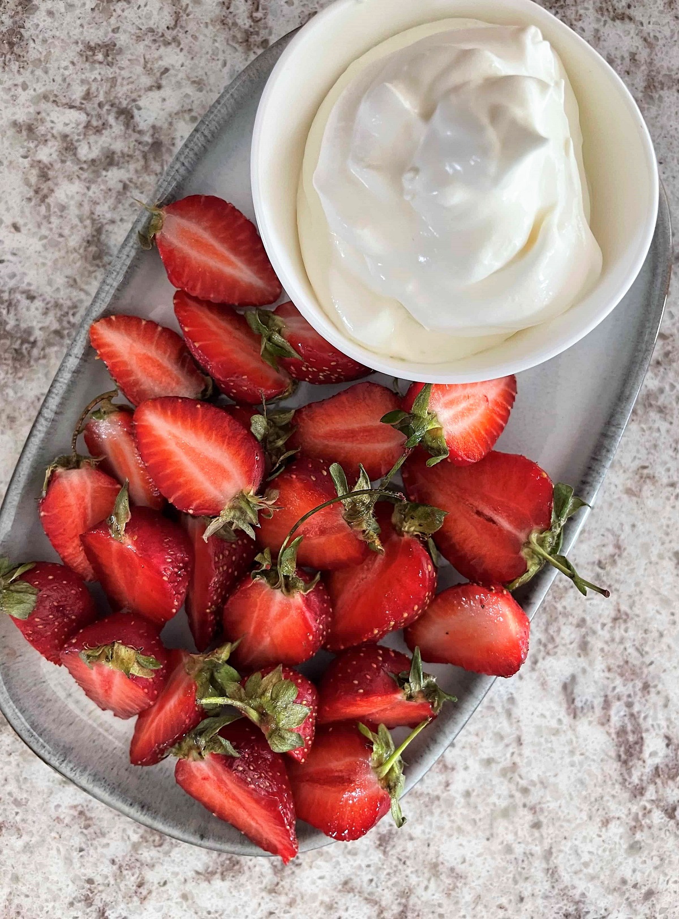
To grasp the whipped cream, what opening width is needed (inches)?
around 3.2 in
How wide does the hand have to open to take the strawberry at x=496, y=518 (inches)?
around 1.5 in
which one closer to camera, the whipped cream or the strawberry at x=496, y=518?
the whipped cream
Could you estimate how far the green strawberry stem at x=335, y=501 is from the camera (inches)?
around 13.0 in
